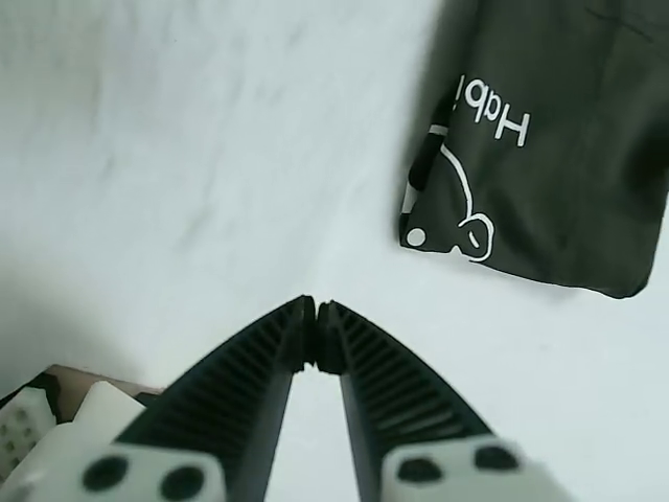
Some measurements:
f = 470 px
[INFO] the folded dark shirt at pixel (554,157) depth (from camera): 26.1 cm
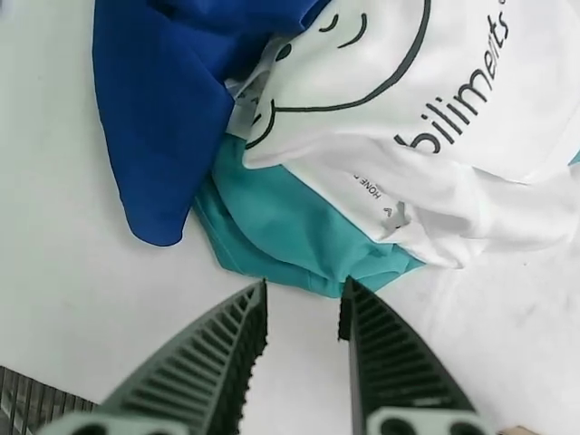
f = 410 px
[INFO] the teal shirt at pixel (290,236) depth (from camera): 23.8 cm
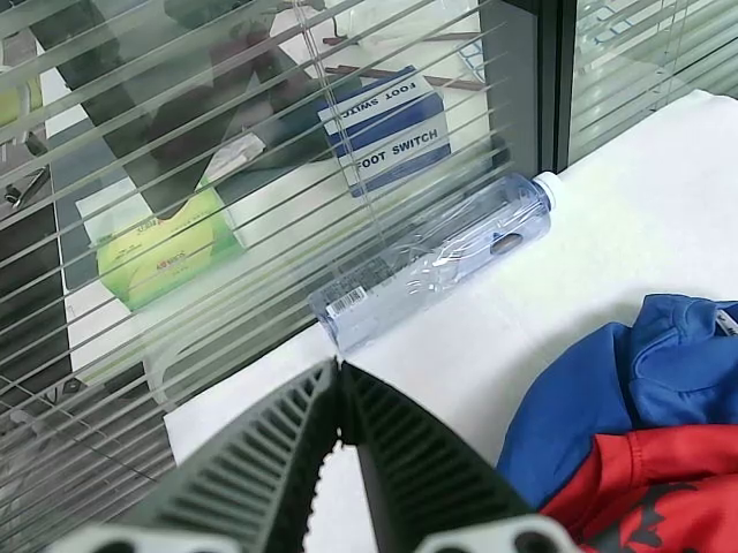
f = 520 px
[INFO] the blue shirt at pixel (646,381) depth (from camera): 29.7 cm
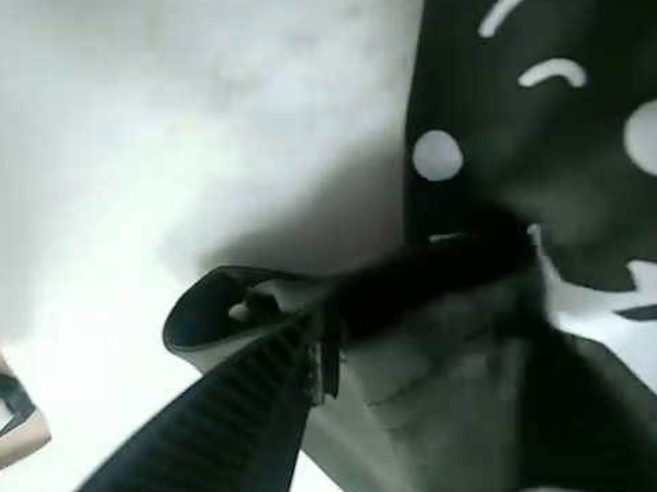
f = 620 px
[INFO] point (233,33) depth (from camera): 13.5 cm
